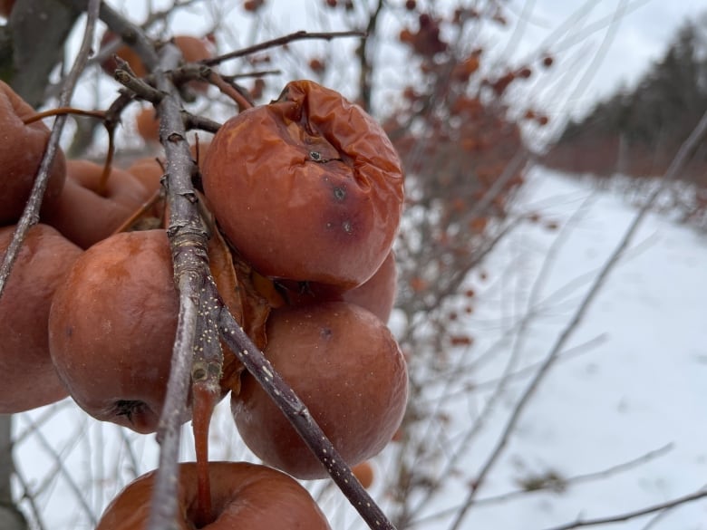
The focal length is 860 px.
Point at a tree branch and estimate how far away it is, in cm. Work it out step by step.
Pixel: (281, 43)
Opposite edges: (199, 62), (363, 33)
Apparent size = sqrt((363 - 199)**2 + (62 - 33)**2) = 167 px
Physical size ~ 4.9 cm
Depth = focal length * physical size / apparent size = 860 * 4.9 / 167 = 25.2 cm
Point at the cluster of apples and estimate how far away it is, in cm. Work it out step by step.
Pixel: (319, 268)
Opposite edges: (297, 81), (324, 475)
Apparent size = sqrt((324 - 297)**2 + (475 - 81)**2) = 395 px
Physical size ~ 9.6 cm
Depth = focal length * physical size / apparent size = 860 * 9.6 / 395 = 20.9 cm
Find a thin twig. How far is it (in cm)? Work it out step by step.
Pixel: (551, 485)
Opposite edges: (410, 523), (673, 447)
Apparent size = sqrt((673 - 410)**2 + (523 - 447)**2) = 274 px
Physical size ~ 11.7 cm
Depth = focal length * physical size / apparent size = 860 * 11.7 / 274 = 36.7 cm
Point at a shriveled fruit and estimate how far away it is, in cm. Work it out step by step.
Pixel: (305, 187)
Opposite edges: (238, 115), (380, 264)
Apparent size = sqrt((380 - 238)**2 + (264 - 115)**2) = 206 px
Physical size ~ 4.9 cm
Depth = focal length * physical size / apparent size = 860 * 4.9 / 206 = 20.5 cm
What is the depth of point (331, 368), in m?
0.206
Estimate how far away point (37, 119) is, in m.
0.231
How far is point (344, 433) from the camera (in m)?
0.208
